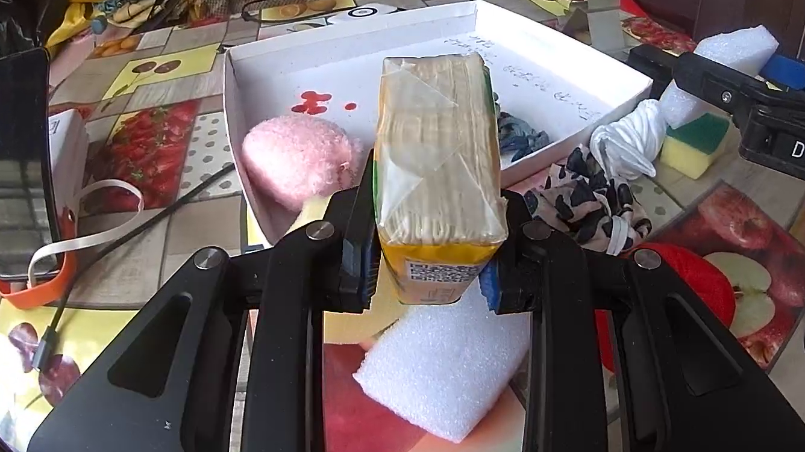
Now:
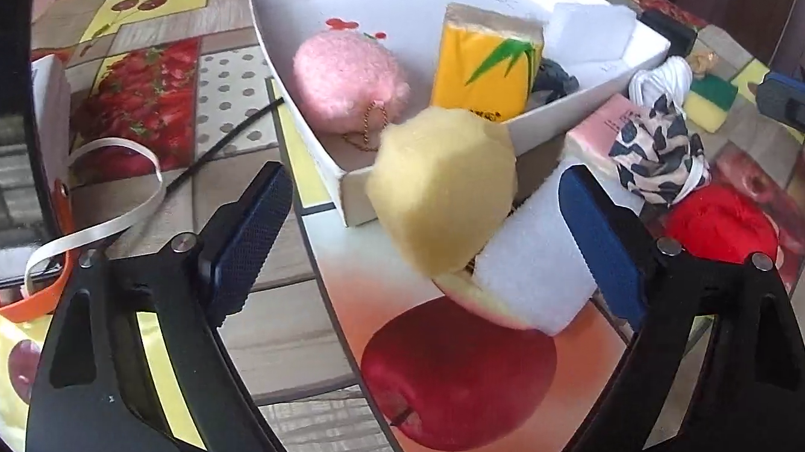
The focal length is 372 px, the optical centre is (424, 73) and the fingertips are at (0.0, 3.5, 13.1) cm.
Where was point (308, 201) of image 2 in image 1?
[253, 241]
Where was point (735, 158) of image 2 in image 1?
[724, 201]
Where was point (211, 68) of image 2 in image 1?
[203, 127]
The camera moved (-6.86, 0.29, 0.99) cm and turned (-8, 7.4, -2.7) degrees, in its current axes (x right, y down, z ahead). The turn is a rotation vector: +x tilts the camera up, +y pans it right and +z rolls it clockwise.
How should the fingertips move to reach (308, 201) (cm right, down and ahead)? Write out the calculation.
Match in image 1: (253, 241)
Lens distortion: too large to triangulate
Depth by eye ≈ 16.9 cm
Right of the camera ≈ -5.7 cm
Down from the camera ≈ 6.3 cm
Offset = (right, down, depth) - fingertips = (-5.7, 6.3, 16.9) - (0.0, 3.5, 13.1) = (-5.7, 2.8, 3.8) cm
Between the fingers? no
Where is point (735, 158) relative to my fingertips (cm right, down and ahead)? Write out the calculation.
Match in image 1: (724, 201)
Lens distortion: too large to triangulate
Depth by eye ≈ 21.5 cm
Right of the camera ≈ 25.0 cm
Down from the camera ≈ 6.9 cm
Offset = (right, down, depth) - fingertips = (25.0, 6.9, 21.5) - (0.0, 3.5, 13.1) = (25.0, 3.4, 8.4) cm
Between the fingers? no
